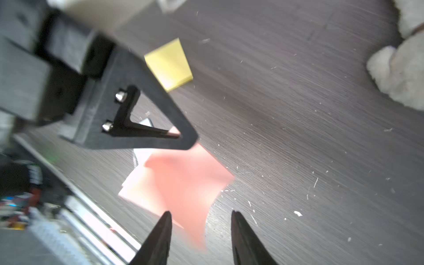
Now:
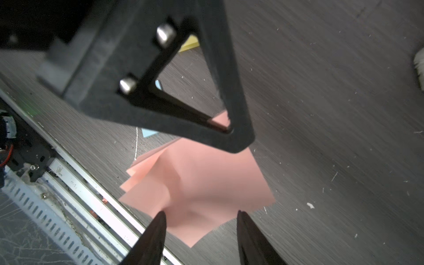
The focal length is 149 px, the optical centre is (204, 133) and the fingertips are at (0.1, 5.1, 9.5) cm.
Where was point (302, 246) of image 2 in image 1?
[298, 256]
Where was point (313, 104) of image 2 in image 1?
[283, 119]
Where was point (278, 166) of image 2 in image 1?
[261, 179]
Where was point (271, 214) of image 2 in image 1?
[262, 226]
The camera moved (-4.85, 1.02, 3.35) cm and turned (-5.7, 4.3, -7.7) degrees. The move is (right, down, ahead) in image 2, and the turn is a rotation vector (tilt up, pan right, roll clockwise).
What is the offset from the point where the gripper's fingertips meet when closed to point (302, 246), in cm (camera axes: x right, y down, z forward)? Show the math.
Same point in image 1: (298, 256)
Lens distortion: small
Corrected for the turn = (298, 256) rotated by (5.7, -4.3, 7.7) degrees = (263, 238)
Shift in x = 263 - 302 = -39 px
Pixels from centre = 263 - 204 = 59 px
Depth = (focal length * move right - pixels from centre * move ahead) / shift = (149 * (-4.85) - 59 * 3.35) / (-39) = (-722.65 - 197.65) / (-39) = -920.3 / (-39) = 23.6 cm
Right of the camera ≈ 15.8 cm
Down from the camera ≈ 16.7 cm
From the fingertips = (right, down, depth) - fingertips = (15.8, 16.7, 23.6) - (0.1, 5.1, 9.5) = (15.7, 11.6, 14.1) cm
Between the fingers? no
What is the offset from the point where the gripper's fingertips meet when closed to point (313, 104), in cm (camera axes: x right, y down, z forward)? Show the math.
Same point in image 1: (283, 119)
Lens distortion: small
Corrected for the turn = (283, 119) rotated by (5.7, -4.3, 7.7) degrees = (272, 114)
Shift in x = 272 - 313 = -41 px
Pixels from centre = 272 - 204 = 68 px
Depth = (focal length * move right - pixels from centre * move ahead) / shift = (149 * (-4.85) - 68 * 3.35) / (-41) = (-722.65 - 227.8) / (-41) = -950.45 / (-41) = 23.2 cm
Right of the camera ≈ 17.2 cm
Down from the camera ≈ -4.3 cm
From the fingertips = (right, down, depth) - fingertips = (17.2, -4.3, 23.2) - (0.1, 5.1, 9.5) = (17.1, -9.4, 13.7) cm
Between the fingers? no
